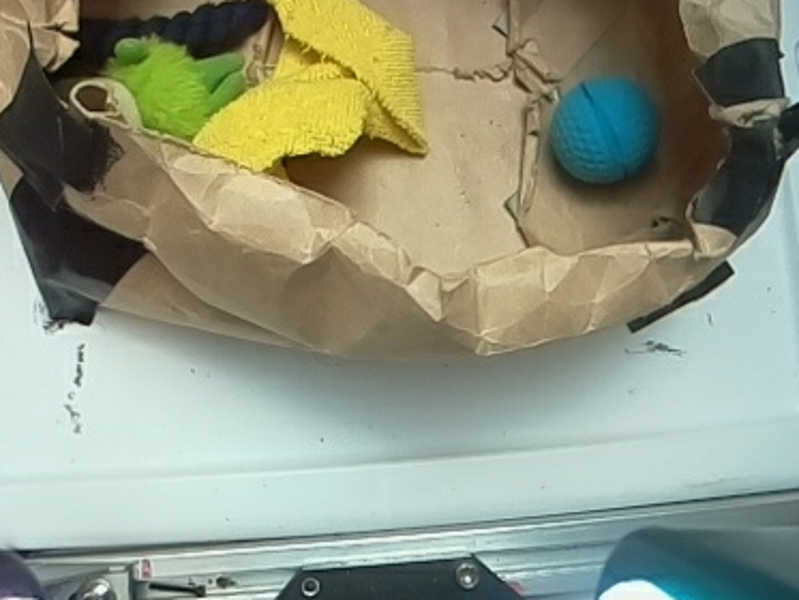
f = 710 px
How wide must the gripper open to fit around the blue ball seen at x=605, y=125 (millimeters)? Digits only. 41
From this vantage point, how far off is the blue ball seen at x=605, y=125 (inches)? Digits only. 10.3
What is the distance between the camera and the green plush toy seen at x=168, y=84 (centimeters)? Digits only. 27.1
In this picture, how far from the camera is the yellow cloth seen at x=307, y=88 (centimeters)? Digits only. 26.2
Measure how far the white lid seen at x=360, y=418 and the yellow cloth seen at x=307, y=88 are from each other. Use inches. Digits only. 5.1
